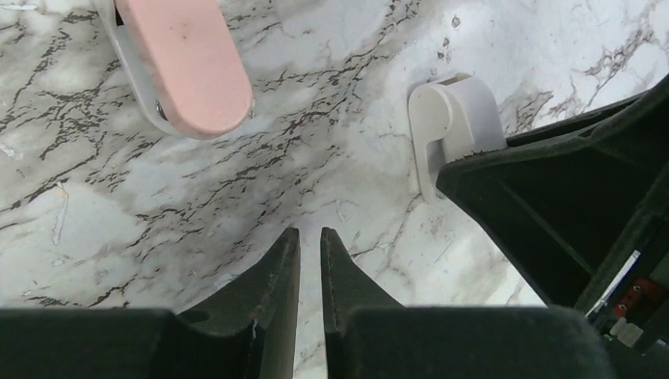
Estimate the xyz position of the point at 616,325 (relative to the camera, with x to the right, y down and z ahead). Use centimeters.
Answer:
(9.0, 4.3, 13.3)

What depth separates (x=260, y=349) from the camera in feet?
0.202

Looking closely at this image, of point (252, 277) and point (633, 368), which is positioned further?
point (633, 368)

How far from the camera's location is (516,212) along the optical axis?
163 mm

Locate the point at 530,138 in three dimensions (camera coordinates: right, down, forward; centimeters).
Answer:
(8.4, -2.2, 17.8)

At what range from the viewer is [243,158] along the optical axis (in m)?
0.160

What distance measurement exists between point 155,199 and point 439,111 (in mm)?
122

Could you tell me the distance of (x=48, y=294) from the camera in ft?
0.433

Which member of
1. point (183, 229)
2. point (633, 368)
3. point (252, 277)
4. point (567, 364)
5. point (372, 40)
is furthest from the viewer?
point (633, 368)

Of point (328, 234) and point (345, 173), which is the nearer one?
point (328, 234)

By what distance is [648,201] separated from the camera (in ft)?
0.357

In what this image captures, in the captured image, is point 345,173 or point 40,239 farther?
point 345,173

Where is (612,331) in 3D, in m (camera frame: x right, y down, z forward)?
(0.090, 0.046, 0.135)

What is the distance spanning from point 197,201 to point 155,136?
0.027 metres

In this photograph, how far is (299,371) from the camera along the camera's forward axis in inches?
7.68

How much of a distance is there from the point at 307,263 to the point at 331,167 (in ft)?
0.144

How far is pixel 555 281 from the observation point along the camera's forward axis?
0.152 m

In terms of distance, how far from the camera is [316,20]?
0.543 ft

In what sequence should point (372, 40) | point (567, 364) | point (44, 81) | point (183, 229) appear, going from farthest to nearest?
1. point (372, 40)
2. point (183, 229)
3. point (44, 81)
4. point (567, 364)

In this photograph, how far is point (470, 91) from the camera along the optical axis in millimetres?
181

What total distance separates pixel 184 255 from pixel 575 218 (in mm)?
140

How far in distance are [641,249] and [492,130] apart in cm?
8.0

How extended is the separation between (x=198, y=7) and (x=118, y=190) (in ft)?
0.221
